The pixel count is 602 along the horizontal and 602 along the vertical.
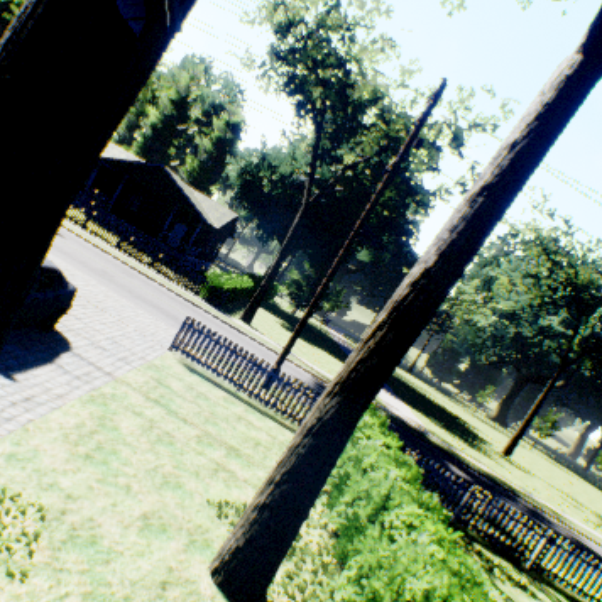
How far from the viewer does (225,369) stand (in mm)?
18323

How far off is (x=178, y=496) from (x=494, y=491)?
73.2ft

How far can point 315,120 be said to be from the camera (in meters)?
35.1

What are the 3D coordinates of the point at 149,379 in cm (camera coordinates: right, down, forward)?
(-380, 196, 1302)

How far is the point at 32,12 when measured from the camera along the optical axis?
8.43ft

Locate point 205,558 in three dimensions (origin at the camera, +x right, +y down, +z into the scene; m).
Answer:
(-1.34, 3.55, 7.31)

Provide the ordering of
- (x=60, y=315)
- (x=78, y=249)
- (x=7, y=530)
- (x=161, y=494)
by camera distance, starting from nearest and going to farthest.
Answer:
1. (x=7, y=530)
2. (x=161, y=494)
3. (x=60, y=315)
4. (x=78, y=249)

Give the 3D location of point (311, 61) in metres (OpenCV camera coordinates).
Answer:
(0.46, -14.43, 33.04)

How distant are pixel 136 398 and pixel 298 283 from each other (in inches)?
2274

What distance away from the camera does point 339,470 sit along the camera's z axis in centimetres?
1280

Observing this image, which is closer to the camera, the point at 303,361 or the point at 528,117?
the point at 528,117

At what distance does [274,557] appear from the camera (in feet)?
22.6

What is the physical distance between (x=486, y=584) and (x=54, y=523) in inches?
217

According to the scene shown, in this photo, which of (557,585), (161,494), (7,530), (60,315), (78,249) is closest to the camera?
(7,530)

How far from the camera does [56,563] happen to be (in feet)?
18.1

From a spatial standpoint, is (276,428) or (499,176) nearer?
(499,176)

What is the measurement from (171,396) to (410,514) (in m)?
6.40

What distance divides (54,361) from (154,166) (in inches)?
1408

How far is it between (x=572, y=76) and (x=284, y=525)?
21.1 feet

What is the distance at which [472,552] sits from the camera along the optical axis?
49.9 ft

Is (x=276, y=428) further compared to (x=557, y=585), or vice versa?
(x=557, y=585)

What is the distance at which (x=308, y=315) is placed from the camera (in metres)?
19.0

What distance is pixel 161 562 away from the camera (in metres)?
6.65
